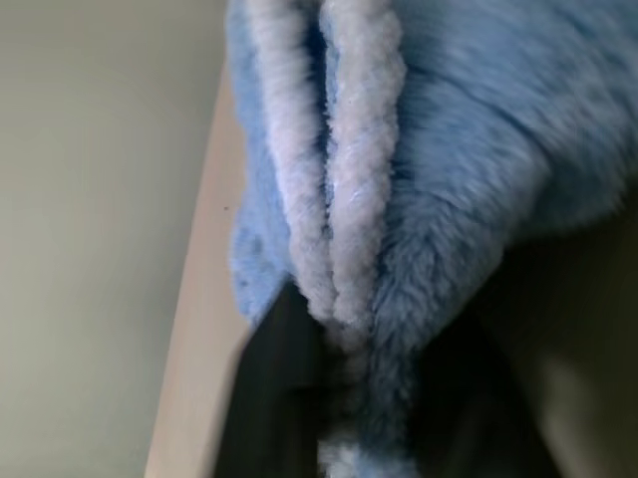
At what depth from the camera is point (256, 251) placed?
0.125m

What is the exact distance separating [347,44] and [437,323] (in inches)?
1.76

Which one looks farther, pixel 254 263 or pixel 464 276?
pixel 254 263

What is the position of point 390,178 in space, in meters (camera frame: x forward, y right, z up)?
(0.061, 0.012, 0.009)

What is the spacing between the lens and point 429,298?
61 millimetres

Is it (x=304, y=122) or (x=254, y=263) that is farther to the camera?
(x=254, y=263)

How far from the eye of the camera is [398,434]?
0.207 feet

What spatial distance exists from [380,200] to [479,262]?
1.8cm

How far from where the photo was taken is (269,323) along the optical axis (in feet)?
0.209

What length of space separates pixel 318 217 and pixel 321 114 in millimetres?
17

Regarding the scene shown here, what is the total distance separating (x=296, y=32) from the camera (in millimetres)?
68

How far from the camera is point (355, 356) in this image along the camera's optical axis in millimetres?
64

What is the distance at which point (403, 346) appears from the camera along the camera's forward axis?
0.202ft

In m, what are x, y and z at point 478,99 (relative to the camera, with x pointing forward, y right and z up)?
(0.061, 0.025, 0.022)

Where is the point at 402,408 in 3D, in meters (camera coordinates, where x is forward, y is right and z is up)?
(0.062, 0.014, -0.027)

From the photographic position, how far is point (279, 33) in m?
0.068

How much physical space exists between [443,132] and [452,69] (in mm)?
11

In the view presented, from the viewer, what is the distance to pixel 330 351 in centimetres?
6.5

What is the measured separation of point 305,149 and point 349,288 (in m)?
0.024

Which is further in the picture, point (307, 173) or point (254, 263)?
point (254, 263)
